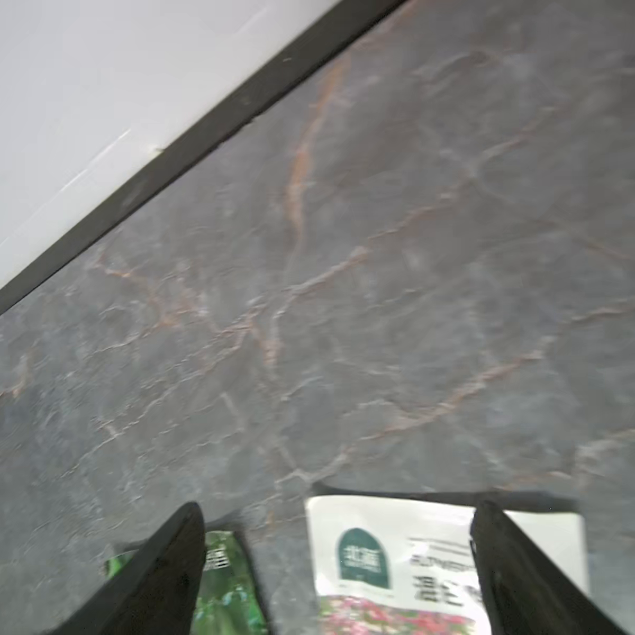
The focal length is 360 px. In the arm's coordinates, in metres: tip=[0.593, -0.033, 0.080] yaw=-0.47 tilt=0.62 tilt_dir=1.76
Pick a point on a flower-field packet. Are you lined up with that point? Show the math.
Flower-field packet: pixel (395, 572)
Where the gripper would land if lowered vertically: (402, 443)
Offset right in the picture ≈ -0.003 m
Offset up in the picture ≈ -0.053 m
Picture right, in the arm's axes = (cos(yaw), sin(yaw)) = (cos(-0.47), sin(-0.47)) = (0.892, -0.453)
Picture up, in the arm's axes = (-sin(yaw), cos(yaw)) = (0.453, 0.892)
Move = offset right × picture right + offset up × picture up = -0.003 × (0.892, -0.453) + (-0.053) × (0.453, 0.892) = (-0.027, -0.046) m
Target = tip + move = (0.593, -0.033) + (-0.027, -0.046) = (0.566, -0.079) m
Distance to move = √((-0.027)² + (-0.046)²) = 0.053 m
Lined up (within 0.02 m)? 0.053 ≥ 0.02, so no
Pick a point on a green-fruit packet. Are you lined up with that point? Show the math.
Green-fruit packet: pixel (229, 614)
Where the gripper would land if lowered vertically: (402, 443)
Offset right in the picture ≈ -0.096 m
Offset up in the picture ≈ -0.099 m
Picture right, in the arm's axes = (cos(yaw), sin(yaw)) = (cos(-0.47), sin(-0.47)) = (0.892, -0.453)
Picture up, in the arm's axes = (-sin(yaw), cos(yaw)) = (0.453, 0.892)
Move = offset right × picture right + offset up × picture up = -0.096 × (0.892, -0.453) + (-0.099) × (0.453, 0.892) = (-0.130, -0.045) m
Target = tip + move = (0.593, -0.033) + (-0.130, -0.045) = (0.463, -0.078) m
Distance to move = √((-0.130)² + (-0.045)²) = 0.138 m
Lined up (within 0.02 m)? 0.138 ≥ 0.02, so no
